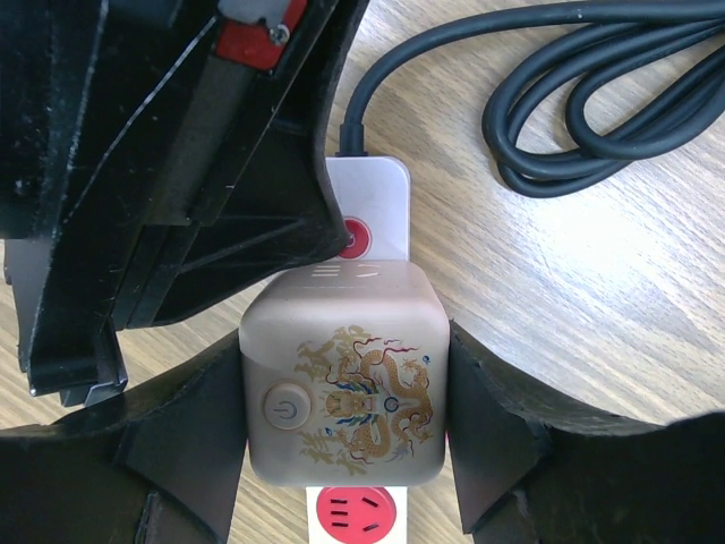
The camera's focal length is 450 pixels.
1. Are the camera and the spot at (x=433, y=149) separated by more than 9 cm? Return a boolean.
true
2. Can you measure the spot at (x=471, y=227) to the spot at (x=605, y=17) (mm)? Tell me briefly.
The estimated distance from the spot at (x=605, y=17) to the spot at (x=471, y=227) is 89 mm.
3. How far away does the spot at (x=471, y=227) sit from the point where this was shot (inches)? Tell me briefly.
The range from the camera to the spot at (x=471, y=227) is 7.6 in.
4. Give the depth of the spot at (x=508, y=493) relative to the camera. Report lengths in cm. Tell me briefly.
From the lens, the spot at (x=508, y=493) is about 7.8 cm away.
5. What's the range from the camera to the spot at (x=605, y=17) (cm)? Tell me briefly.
The spot at (x=605, y=17) sits 15.9 cm from the camera.
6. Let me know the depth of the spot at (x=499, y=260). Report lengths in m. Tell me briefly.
The estimated depth of the spot at (x=499, y=260) from the camera is 0.196 m.
